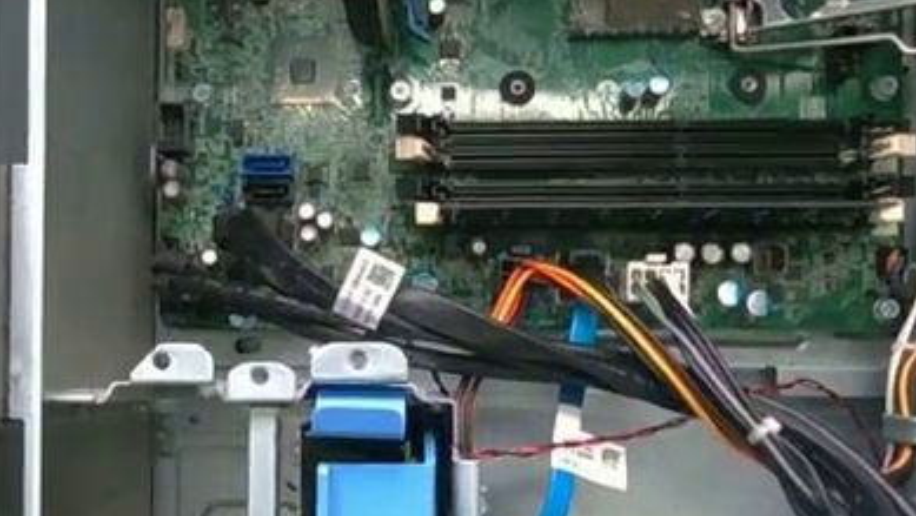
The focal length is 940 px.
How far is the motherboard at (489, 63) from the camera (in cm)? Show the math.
Physical size ≈ 24.2 cm
Edges: (163, 63), (903, 63)
Apparent size = 903 − 163 = 740 px
Distance = focal length × physical size ÷ apparent size = 940 × 24.2 ÷ 740 = 30.7 cm
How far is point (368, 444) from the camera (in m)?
0.171
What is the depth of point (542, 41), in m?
0.308
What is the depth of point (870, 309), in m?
0.300
